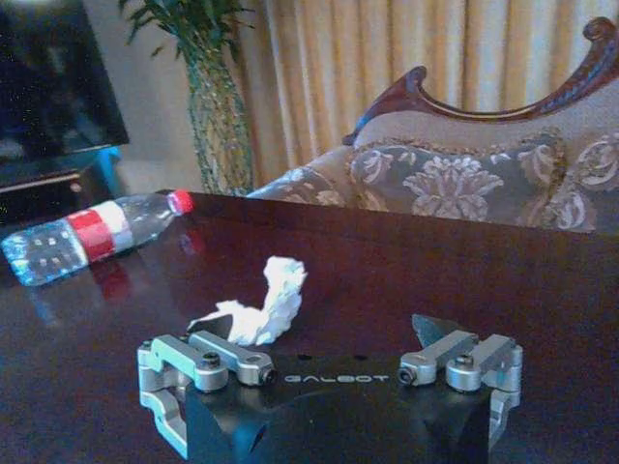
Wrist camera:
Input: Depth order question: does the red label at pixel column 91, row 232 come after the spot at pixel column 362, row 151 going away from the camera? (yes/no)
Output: No.
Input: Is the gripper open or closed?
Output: The gripper is open.
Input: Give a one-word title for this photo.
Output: Tabletop
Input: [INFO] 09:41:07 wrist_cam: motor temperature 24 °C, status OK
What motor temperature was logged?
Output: The logged motor temperature was 24 °C.
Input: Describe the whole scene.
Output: A clear plastic bottle with a red cap lies on its side on a dark, shiny table, near a crumpled white tissue-like piece. Behind the table are an ornate floral sofa, pale gold curtains, a tall green plant and a dark screen. A robot gripper is visible at the bottom edge.
